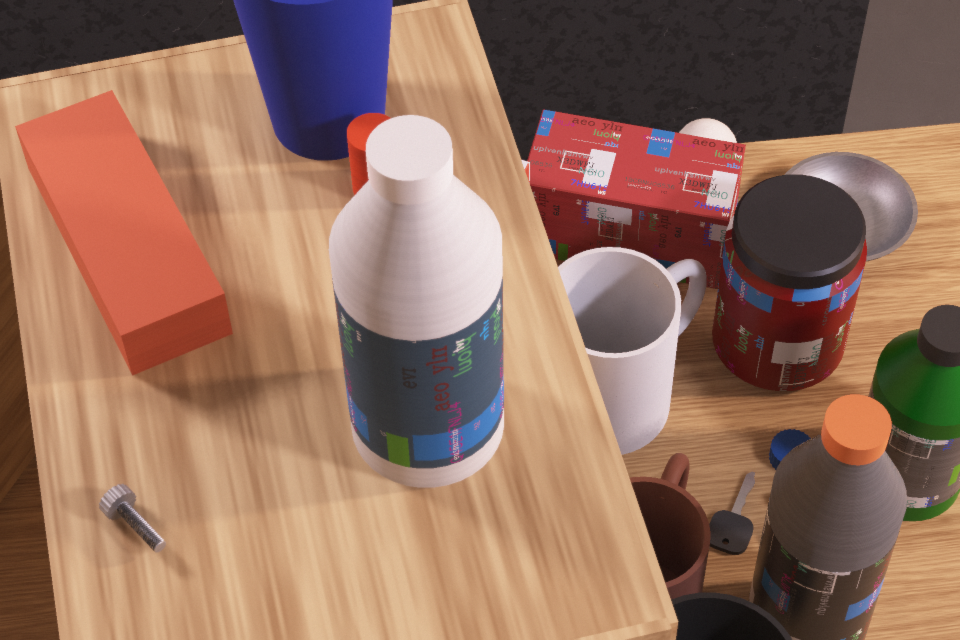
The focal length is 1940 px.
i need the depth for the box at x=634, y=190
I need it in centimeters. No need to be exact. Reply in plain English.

The box at x=634, y=190 lies at roughly 114 cm from the camera.

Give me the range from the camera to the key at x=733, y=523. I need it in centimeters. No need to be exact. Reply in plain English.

The camera sees the key at x=733, y=523 at a depth of 108 cm.

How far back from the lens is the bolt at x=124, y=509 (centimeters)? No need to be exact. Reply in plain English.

The camera is separated from the bolt at x=124, y=509 by 78 cm.

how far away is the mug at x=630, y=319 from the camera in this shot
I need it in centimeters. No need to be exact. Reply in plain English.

From where the picture was taken, the mug at x=630, y=319 is about 112 cm away.

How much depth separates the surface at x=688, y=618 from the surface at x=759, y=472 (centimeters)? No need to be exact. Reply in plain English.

Measured from the camera, the surface at x=759, y=472 sits behind the surface at x=688, y=618 by 15 cm.

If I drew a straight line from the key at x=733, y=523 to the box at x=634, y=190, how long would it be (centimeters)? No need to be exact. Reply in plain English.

Taking depth into account, the key at x=733, y=523 and the box at x=634, y=190 are 20 cm apart.

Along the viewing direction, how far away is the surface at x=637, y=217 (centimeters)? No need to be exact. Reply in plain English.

Looking through the camera, the surface at x=637, y=217 is about 114 cm away.

